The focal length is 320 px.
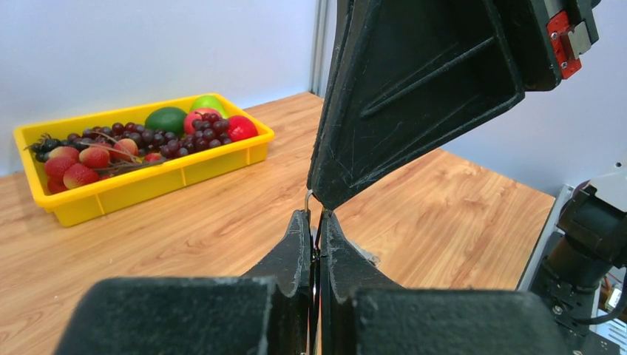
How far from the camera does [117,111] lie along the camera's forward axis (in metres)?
0.624

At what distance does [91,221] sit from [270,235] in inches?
10.34

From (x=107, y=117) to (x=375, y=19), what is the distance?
0.674 meters

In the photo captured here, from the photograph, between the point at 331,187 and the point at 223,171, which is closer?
the point at 331,187

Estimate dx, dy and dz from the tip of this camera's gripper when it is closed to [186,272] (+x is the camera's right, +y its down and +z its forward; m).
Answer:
(-0.169, 0.101, 0.260)

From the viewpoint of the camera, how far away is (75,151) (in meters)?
0.497

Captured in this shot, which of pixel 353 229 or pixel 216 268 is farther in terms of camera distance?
pixel 353 229

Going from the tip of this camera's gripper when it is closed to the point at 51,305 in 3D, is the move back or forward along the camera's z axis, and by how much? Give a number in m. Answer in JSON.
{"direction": "forward", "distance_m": 0.206}

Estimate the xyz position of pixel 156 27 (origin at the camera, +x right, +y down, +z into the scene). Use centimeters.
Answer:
(-32.3, -30.3, 62.8)

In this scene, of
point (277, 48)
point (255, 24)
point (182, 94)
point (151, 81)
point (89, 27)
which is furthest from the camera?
point (277, 48)

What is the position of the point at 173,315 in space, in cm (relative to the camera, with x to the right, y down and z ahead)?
(-1.5, 1.4, 3.2)

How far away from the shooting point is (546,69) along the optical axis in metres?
0.099

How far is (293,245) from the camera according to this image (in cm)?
10.1

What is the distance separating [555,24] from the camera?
0.095 metres

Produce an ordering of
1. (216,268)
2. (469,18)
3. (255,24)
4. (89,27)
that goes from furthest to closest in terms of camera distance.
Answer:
(255,24)
(89,27)
(216,268)
(469,18)

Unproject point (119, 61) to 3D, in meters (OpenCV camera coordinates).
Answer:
(-0.383, -0.229, 0.606)

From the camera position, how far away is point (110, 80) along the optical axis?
610mm

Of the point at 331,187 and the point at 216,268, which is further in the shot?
the point at 216,268

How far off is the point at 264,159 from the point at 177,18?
341mm

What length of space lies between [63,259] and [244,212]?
9.44 inches

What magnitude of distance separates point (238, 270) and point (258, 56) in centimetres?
61.0

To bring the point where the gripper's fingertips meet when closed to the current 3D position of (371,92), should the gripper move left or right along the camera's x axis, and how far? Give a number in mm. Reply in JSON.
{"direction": "right", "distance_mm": 19}

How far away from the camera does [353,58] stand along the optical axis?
10.4 centimetres

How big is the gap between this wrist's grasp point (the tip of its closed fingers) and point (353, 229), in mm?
368

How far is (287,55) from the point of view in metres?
0.908

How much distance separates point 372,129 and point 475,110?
0.128 feet

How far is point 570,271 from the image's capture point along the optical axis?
16.98 inches
